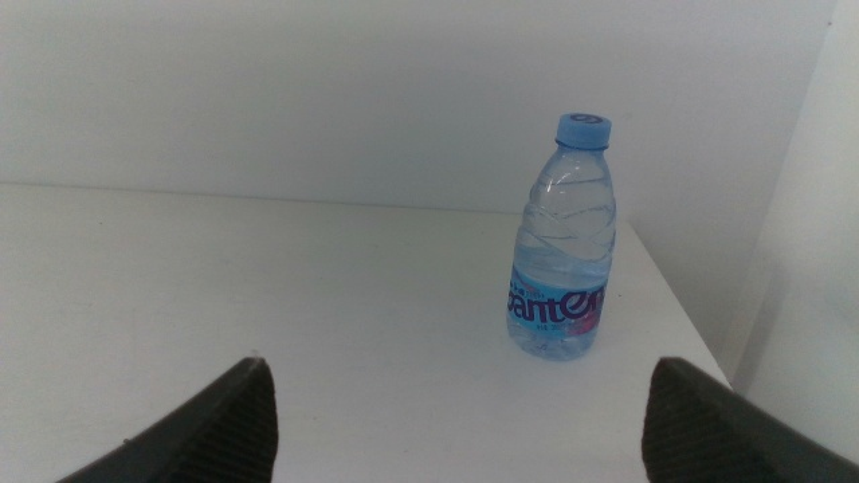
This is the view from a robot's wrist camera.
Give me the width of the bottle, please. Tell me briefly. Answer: The bottle: about 6.0 centimeters.
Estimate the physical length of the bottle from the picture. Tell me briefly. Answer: Probably 16.1 centimeters.
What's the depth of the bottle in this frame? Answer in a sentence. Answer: I'd say 37.0 centimeters.
